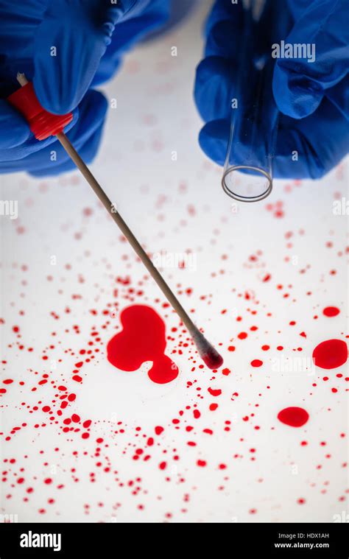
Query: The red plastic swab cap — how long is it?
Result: Approx. 0.8 inches
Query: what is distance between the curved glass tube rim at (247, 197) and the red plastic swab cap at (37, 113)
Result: Approx. 3.1 inches
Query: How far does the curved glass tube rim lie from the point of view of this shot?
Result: Approx. 11.1 inches
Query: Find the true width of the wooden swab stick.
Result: Approx. 0.1 inches
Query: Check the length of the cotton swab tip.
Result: Approx. 0.6 inches
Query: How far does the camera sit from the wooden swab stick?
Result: Approx. 10.3 inches
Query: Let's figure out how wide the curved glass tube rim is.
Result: Approx. 0.7 inches
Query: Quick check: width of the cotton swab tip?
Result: Approx. 0.2 inches
